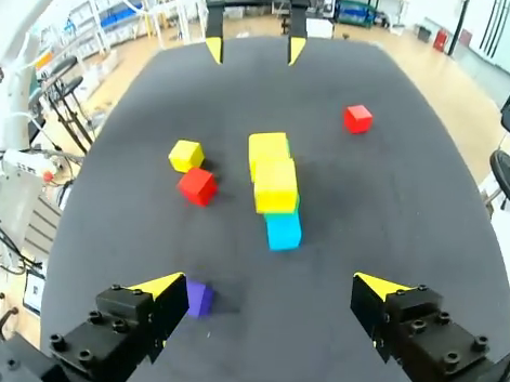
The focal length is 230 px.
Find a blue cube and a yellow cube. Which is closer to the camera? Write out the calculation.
Blue cube: at (284, 226), depth ~ 21.0 cm
Yellow cube: at (185, 156), depth ~ 25.8 cm
Depths: 21.0 < 25.8
Closer: blue cube
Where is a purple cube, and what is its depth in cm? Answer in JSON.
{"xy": [199, 293], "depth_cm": 17.5}
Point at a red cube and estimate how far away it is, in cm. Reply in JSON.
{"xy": [197, 185], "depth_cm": 23.5}
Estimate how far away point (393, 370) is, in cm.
15.6
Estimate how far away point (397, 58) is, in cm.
219.4
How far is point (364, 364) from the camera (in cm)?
16.4
